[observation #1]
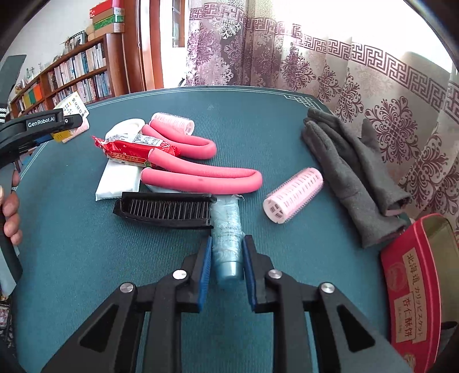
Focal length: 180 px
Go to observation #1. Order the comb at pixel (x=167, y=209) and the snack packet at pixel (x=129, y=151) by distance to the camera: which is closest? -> The comb.
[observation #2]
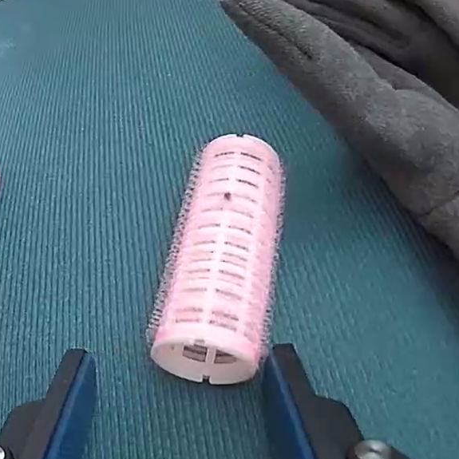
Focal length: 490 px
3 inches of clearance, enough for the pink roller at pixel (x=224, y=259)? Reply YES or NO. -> YES.
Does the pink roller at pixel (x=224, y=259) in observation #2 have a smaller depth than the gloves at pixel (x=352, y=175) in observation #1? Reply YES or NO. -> YES.
